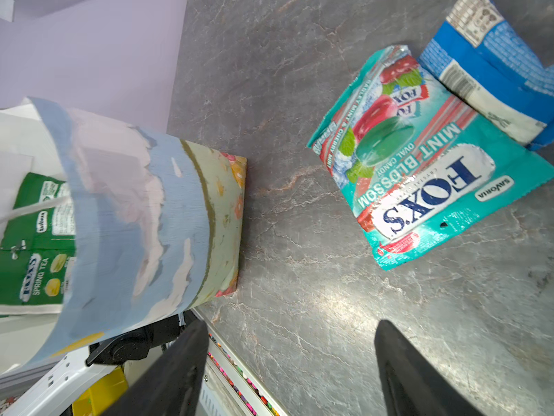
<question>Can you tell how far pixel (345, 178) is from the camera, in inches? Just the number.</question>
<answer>9</answer>
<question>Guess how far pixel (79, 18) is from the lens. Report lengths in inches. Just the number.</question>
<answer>21</answer>
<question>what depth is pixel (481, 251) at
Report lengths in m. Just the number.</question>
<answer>0.18</answer>
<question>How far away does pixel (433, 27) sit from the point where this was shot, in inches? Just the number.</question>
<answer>8</answer>
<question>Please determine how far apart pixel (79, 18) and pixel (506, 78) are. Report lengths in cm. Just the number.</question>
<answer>77</answer>
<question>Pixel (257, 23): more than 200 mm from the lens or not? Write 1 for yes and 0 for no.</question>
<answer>1</answer>
